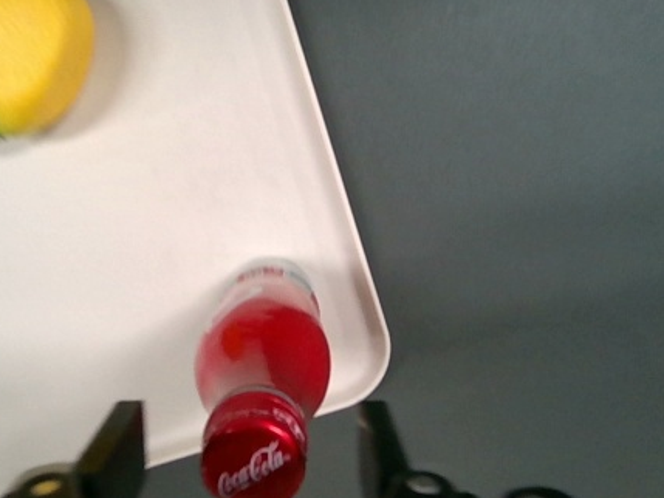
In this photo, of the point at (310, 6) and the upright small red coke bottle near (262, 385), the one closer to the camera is the upright small red coke bottle near (262, 385).
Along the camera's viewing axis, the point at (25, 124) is 0.273 m out.
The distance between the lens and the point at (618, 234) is 0.341 m.
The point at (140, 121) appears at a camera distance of 0.309 m.
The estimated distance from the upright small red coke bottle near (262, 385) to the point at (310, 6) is 0.217 m.
